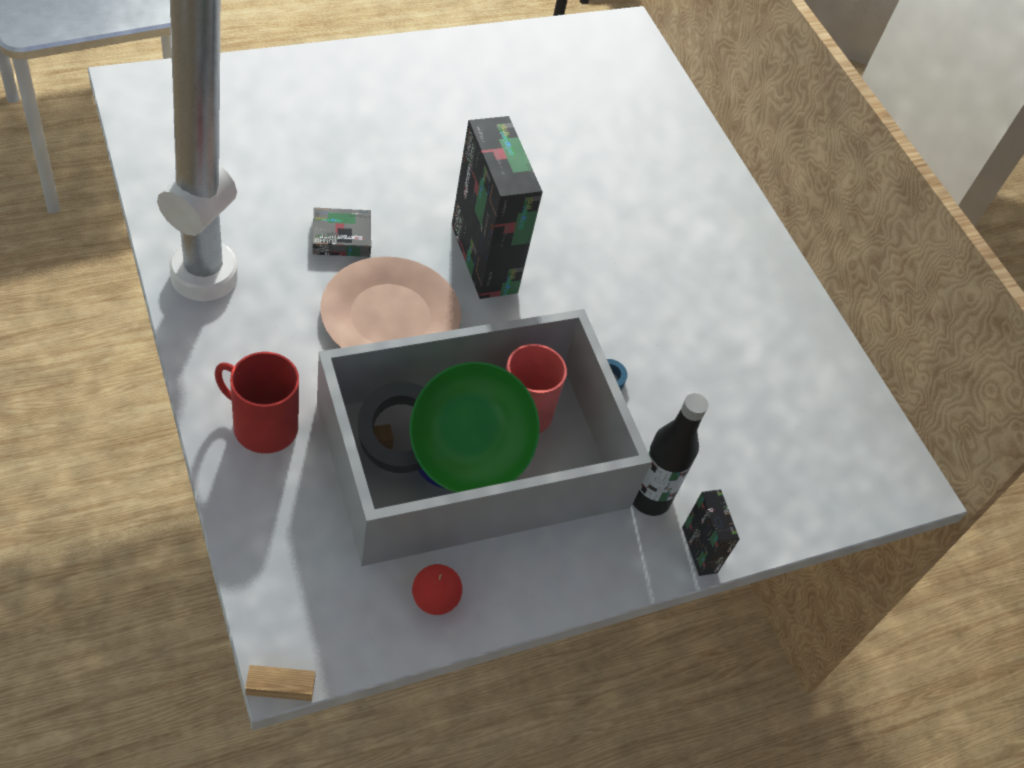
I need the actual distance from the bottle at (671,457) to the point at (863,632), not the on-screen one. A rough figure will do. Roughly 0.7 metres.
the depth at the cube at (384,435)? A rough figure will do. Roughly 1.6 metres.
Find which of the bottle at (671,457) and the plate at (387,302) lies farther from the camera. The plate.
For the log: distance between the box at (341,232) and the cube at (384,435)? A rough figure will do. Roughly 0.4 metres.
From the camera, how far is the point at (630,433)? A rough figure will do. Roughly 1.6 metres.
